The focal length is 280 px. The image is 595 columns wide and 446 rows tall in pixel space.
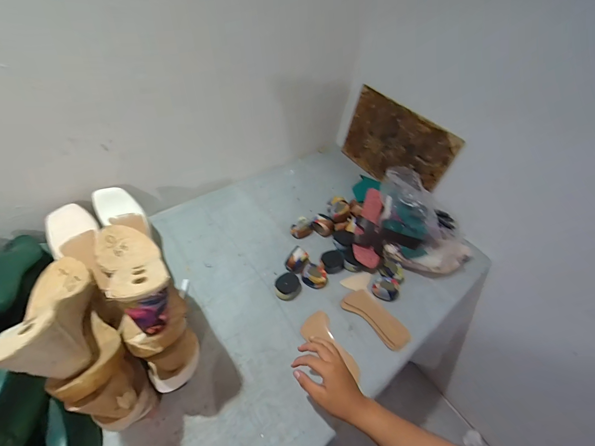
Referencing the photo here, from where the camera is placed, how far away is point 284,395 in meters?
0.542

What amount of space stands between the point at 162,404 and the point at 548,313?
33.88 inches

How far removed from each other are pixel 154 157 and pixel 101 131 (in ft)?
0.366

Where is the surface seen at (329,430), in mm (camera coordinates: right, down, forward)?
(57, 378, 511)

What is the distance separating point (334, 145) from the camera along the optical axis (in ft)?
3.500

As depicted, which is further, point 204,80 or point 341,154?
point 341,154

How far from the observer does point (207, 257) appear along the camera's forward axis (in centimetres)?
72.7

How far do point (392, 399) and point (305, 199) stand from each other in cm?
103.5

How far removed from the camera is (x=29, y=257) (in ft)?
1.816

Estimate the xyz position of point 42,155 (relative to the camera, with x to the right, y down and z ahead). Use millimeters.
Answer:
(-498, -132, 550)

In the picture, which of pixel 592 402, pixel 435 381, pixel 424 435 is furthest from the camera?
pixel 435 381

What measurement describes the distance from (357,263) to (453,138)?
408mm

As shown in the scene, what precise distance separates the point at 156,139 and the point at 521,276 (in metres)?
0.908

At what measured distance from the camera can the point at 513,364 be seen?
0.852m

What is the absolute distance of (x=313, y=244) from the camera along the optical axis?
0.787m

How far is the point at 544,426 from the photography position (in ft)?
2.775

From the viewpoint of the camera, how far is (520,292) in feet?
2.279

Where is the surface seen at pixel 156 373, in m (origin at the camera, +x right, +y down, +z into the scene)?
(-0.222, 0.237, 0.443)

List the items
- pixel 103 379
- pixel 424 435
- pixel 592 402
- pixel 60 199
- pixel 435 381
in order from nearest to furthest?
pixel 103 379 < pixel 424 435 < pixel 60 199 < pixel 592 402 < pixel 435 381

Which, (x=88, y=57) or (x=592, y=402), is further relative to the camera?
(x=592, y=402)

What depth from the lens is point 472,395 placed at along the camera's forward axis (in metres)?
1.013

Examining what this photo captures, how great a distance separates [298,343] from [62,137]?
64.1cm

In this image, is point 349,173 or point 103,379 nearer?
point 103,379
